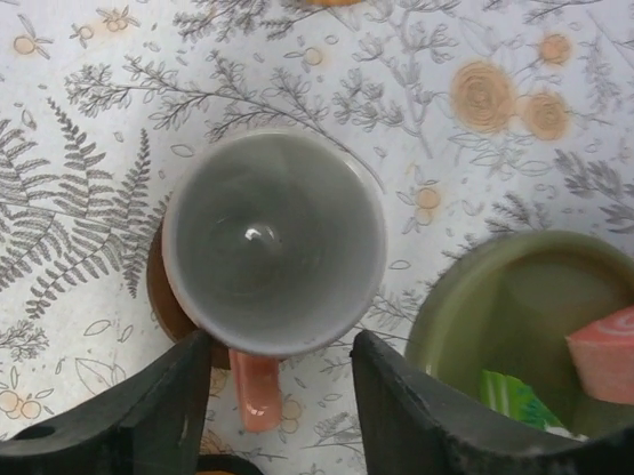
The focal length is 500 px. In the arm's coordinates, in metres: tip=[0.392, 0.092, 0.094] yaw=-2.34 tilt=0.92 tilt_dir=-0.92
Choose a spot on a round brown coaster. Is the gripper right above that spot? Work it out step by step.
Round brown coaster: at (169, 322)
Where the gripper would land: (280, 340)
Error right in the picture ~ -0.036 m
Error up in the picture ~ 0.001 m
Picture right, in the arm's axes = (cos(yaw), sin(yaw)) = (cos(-2.34), sin(-2.34)) = (-0.696, -0.718)
Picture up, in the arm's axes = (-sin(yaw), cos(yaw)) = (0.718, -0.696)
Move = error right * picture right + error up * picture up = -0.036 * (-0.696, -0.718) + 0.001 * (0.718, -0.696) = (0.026, 0.025) m
Target = tip + move = (0.392, 0.092) + (0.026, 0.025) = (0.418, 0.117) m
Distance to move = sqrt(0.026**2 + 0.025**2) = 0.036 m
Lined up (within 0.02 m)? 0.036 >= 0.02, so no
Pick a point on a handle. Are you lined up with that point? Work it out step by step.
Handle: at (253, 368)
Where the gripper would land: (280, 340)
Error right in the picture ~ -0.007 m
Error up in the picture ~ -0.011 m
Picture right, in the arm's axes = (cos(yaw), sin(yaw)) = (cos(-2.34), sin(-2.34)) = (-0.696, -0.718)
Picture up, in the arm's axes = (-sin(yaw), cos(yaw)) = (0.718, -0.696)
Move = error right * picture right + error up * picture up = -0.007 * (-0.696, -0.718) + (-0.011) * (0.718, -0.696) = (-0.003, 0.013) m
Target = tip + move = (0.392, 0.092) + (-0.003, 0.013) = (0.389, 0.105) m
Distance to move = sqrt((-0.003)**2 + 0.013**2) = 0.013 m
Lined up (within 0.02 m)? 0.013 < 0.02, so yes
